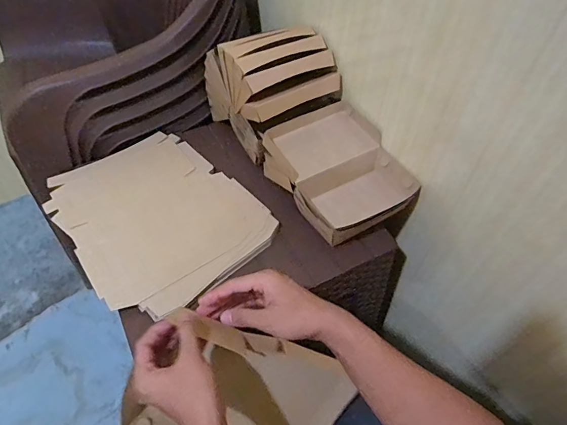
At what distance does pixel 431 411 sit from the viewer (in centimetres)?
41.7

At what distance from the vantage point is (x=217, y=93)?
31.68 inches

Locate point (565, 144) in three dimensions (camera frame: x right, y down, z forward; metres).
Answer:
(0.311, -0.075, 0.443)

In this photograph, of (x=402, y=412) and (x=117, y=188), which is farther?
(x=117, y=188)

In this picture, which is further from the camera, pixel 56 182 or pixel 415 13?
pixel 56 182

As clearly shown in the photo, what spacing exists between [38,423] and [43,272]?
1.543 ft

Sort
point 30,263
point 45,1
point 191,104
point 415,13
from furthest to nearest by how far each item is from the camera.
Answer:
point 30,263, point 45,1, point 191,104, point 415,13

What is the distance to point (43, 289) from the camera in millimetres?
1293

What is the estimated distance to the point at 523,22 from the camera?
1.420ft

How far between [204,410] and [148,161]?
50.5 cm

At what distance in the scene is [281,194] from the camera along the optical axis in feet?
2.323

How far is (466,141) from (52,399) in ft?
3.899

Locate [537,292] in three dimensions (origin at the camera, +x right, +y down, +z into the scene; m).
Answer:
(0.349, 0.110, 0.551)

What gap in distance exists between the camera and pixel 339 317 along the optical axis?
0.456 m

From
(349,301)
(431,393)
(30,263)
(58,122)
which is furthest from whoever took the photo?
(30,263)

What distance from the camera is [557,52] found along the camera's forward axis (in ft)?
1.351

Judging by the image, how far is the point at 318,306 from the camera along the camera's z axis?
1.505 ft

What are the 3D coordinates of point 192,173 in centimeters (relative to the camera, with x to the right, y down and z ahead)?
(-17.2, -7.4, 75.8)

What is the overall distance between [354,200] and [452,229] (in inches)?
6.56

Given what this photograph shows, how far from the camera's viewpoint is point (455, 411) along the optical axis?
41.2 centimetres

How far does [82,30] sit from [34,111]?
463 mm

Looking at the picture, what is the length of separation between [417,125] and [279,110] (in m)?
0.234
